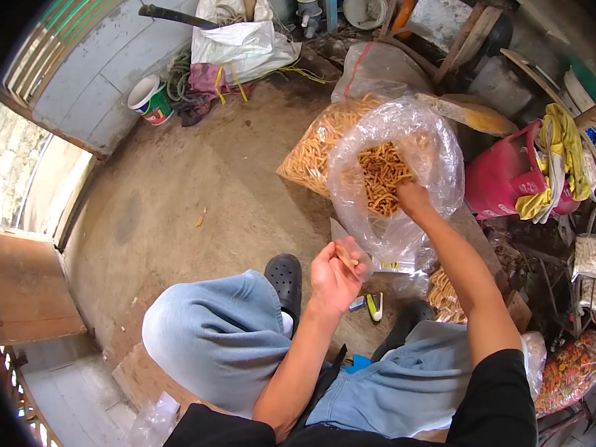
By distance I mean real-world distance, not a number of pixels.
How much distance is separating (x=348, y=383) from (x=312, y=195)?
1.754 feet

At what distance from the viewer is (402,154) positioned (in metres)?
0.538

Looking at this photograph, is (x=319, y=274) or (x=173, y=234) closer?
(x=319, y=274)

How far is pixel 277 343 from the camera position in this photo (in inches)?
13.07

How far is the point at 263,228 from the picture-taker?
2.385ft

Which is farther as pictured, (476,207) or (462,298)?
(476,207)

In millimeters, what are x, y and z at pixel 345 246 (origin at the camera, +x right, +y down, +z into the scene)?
(80, 39, 377)

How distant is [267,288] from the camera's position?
19.85 inches

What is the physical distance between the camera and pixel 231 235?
29.17 inches

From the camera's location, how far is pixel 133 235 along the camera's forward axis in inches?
31.90

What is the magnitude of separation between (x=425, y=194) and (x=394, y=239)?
154mm

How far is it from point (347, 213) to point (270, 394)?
393 mm

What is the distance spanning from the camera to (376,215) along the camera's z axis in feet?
1.974

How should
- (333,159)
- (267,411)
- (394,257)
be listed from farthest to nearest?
1. (394,257)
2. (333,159)
3. (267,411)

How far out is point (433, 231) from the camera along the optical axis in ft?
1.255

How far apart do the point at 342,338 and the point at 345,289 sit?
0.406 meters

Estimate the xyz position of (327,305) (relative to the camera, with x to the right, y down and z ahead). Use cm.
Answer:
(4.3, 12.2, 32.3)

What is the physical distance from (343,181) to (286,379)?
1.414 feet

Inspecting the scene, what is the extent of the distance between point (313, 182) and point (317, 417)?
0.560 metres

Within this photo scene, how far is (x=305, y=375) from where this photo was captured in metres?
0.297

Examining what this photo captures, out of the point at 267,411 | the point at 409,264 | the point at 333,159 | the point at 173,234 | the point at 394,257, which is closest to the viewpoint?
the point at 267,411

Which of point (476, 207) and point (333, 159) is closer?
point (333, 159)

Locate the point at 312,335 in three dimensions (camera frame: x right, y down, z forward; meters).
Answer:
(0.020, 0.170, 0.317)
